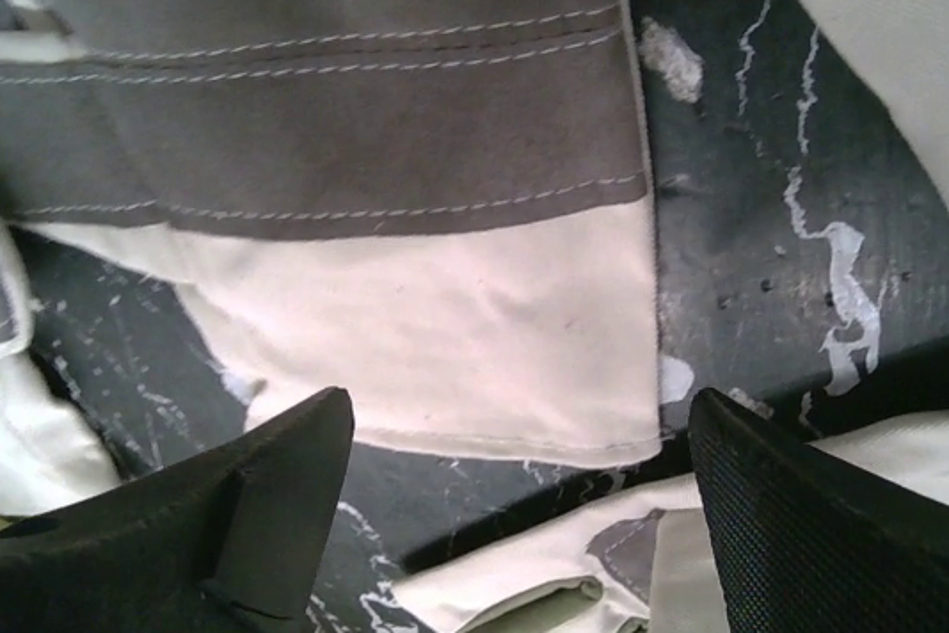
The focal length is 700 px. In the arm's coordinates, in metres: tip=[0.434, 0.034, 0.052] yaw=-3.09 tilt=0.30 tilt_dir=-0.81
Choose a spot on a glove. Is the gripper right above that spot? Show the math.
Glove: pixel (544, 608)
Spot straight below the gripper: (545, 322)
Offset right in the picture ≈ 0.002 m
Offset up in the picture ≈ -0.131 m
Picture right, in the arm's axes = (cos(yaw), sin(yaw)) = (cos(-3.09), sin(-3.09)) = (-0.999, -0.052)
Picture up, in the arm's axes = (-sin(yaw), cos(yaw)) = (0.052, -0.999)
Move = offset right × picture right + offset up × picture up = 0.002 × (-0.999, -0.052) + (-0.131) × (0.052, -0.999) = (-0.009, 0.131) m
New position = tip + move = (0.434, 0.034) + (-0.009, 0.131) = (0.425, 0.165) m
Distance to move = √((-0.009)² + 0.131²) = 0.131 m
Lined up (within 0.02 m)? 0.131 ≥ 0.02, so no
